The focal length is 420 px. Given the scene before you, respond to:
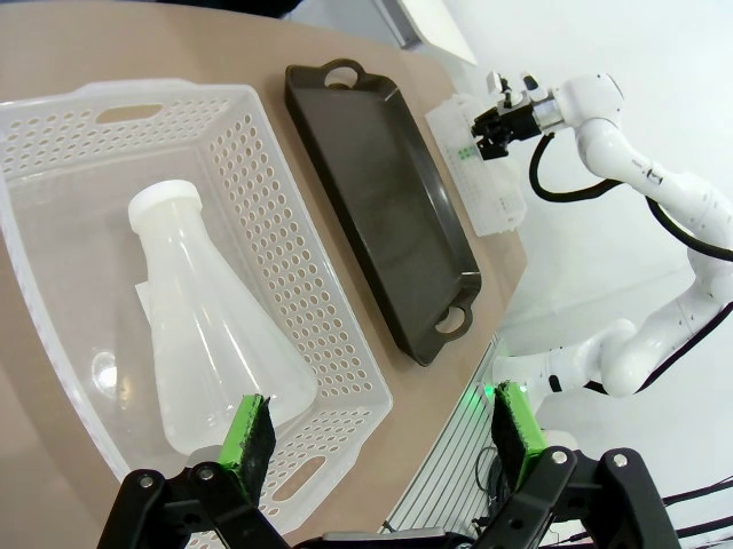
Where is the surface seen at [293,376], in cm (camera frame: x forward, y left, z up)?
(25.1, 4.5, -6.0)

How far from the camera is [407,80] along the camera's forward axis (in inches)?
29.85

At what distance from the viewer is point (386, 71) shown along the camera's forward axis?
691mm

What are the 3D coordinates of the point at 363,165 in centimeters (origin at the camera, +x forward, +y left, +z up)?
(53.2, 0.3, 15.1)

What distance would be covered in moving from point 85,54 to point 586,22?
69.39 inches

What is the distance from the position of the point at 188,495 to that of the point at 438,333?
0.484m

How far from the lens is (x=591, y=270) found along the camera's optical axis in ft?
5.337

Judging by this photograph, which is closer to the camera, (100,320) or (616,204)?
(100,320)

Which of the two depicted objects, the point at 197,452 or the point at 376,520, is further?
the point at 376,520

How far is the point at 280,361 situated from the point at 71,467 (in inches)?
6.07

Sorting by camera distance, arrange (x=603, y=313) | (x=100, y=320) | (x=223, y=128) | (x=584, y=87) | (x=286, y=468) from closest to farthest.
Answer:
(x=100, y=320) → (x=286, y=468) → (x=223, y=128) → (x=584, y=87) → (x=603, y=313)

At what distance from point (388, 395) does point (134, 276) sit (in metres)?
0.216

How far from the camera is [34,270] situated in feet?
0.663

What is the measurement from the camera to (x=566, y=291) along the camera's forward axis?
171.0 cm

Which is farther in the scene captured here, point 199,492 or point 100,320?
point 100,320

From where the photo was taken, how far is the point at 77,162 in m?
0.235

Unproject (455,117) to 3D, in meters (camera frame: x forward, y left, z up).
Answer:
(0.740, -0.171, 0.312)

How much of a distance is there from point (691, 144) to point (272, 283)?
1742 millimetres

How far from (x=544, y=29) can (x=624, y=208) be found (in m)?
0.821

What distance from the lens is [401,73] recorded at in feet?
2.459

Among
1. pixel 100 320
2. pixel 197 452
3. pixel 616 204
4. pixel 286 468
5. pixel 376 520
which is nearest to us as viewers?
pixel 197 452

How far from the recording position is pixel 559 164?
1.555 meters

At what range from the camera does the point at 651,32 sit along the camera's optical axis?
115.9cm
